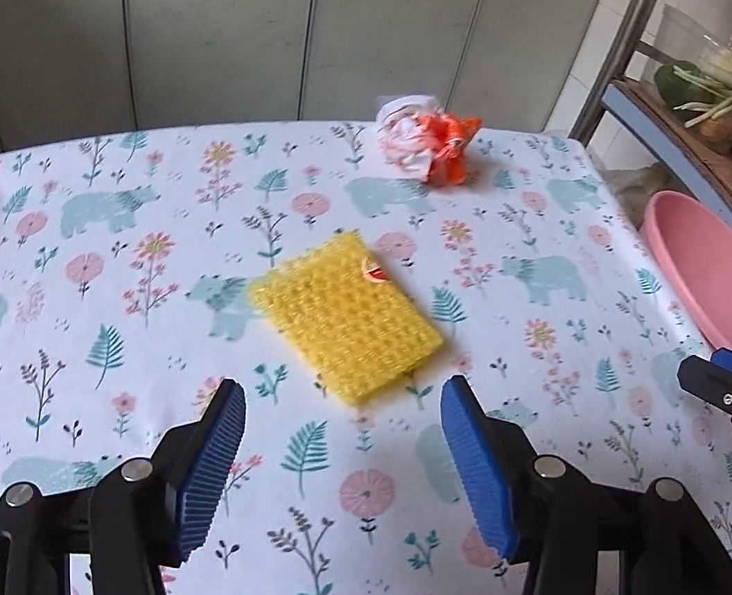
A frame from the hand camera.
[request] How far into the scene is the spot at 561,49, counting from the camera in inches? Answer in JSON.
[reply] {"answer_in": 38.0}
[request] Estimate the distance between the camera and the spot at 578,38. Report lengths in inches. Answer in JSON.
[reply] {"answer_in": 37.0}
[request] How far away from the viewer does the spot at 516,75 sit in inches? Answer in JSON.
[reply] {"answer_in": 40.2}
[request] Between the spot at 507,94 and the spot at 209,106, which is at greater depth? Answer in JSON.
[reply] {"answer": "spot at 507,94"}
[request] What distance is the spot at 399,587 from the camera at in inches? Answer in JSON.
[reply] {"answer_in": 5.5}
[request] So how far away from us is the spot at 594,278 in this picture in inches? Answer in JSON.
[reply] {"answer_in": 10.6}
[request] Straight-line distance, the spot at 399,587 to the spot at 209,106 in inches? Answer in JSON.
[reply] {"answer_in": 39.4}
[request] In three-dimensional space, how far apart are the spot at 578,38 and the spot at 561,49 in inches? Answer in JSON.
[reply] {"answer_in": 2.7}
